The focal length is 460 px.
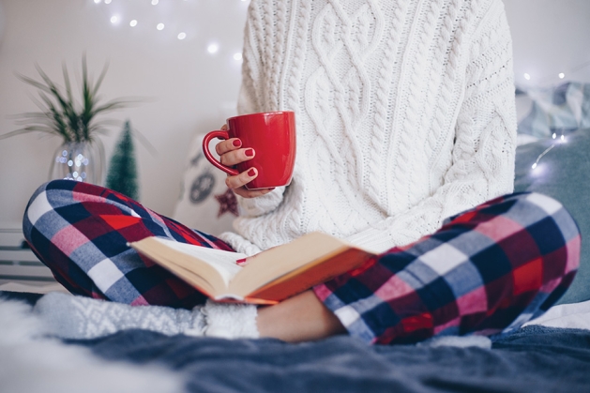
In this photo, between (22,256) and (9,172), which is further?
(9,172)

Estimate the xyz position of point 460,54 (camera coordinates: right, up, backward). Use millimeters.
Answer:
(321, 275, -899)

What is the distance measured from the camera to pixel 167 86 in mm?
2004

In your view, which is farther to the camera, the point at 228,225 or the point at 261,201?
the point at 228,225

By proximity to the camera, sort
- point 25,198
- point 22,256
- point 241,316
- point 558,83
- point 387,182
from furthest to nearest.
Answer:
point 25,198
point 22,256
point 558,83
point 387,182
point 241,316

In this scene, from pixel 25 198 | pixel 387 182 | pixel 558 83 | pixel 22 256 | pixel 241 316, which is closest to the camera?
pixel 241 316

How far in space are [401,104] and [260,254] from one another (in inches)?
20.1

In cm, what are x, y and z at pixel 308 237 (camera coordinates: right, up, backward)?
(1, -5, -52)

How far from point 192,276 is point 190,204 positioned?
1.03 meters

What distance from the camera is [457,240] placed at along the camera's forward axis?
0.53 meters

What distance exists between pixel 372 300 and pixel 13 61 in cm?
244

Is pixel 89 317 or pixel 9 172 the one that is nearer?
pixel 89 317

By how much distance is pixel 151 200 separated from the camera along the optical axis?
208cm

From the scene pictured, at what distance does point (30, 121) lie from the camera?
2246mm

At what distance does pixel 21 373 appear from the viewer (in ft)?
1.34

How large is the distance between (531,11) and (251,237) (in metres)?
1.07

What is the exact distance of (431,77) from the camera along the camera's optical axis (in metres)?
0.93

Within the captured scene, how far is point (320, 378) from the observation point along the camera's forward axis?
386 millimetres

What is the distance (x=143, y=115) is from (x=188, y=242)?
142 cm

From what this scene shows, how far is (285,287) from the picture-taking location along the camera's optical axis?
523 millimetres

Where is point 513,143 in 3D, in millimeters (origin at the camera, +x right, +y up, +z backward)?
(403, 99, -853)

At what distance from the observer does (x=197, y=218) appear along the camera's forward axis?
4.83ft

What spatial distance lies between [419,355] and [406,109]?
56 cm
